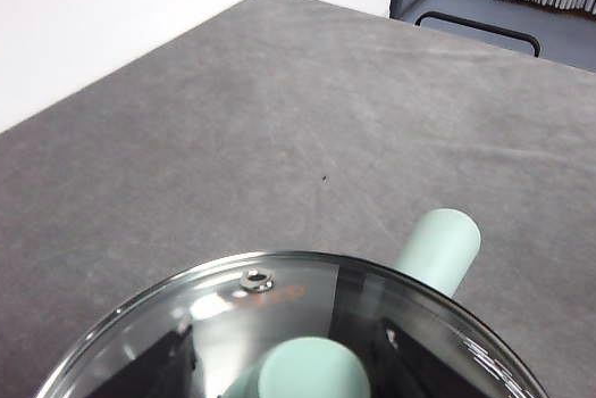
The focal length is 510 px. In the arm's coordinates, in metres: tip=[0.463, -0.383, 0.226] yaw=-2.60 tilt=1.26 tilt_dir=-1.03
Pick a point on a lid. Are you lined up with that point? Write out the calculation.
Lid: at (251, 303)
Where the gripper would land if lowered vertically: (288, 338)
Gap right in the image: about -0.014 m
Gap up in the image: about 0.048 m
Image right, in the arm's axes = (cos(yaw), sin(yaw)) = (cos(-2.60), sin(-2.60)) = (-0.857, -0.516)
Image up, in the arm's axes = (-sin(yaw), cos(yaw)) = (0.516, -0.857)
Move = gap right * image right + gap up * image up = -0.014 * (-0.857, -0.516) + 0.048 * (0.516, -0.857) = (0.037, -0.034) m
Goal = tip + move = (0.463, -0.383) + (0.037, -0.034) = (0.500, -0.417) m
Distance to move = sqrt(0.037^2 + (-0.034)^2) = 0.050 m
Lined up (within 0.02 m)? 0.050 >= 0.02, so no
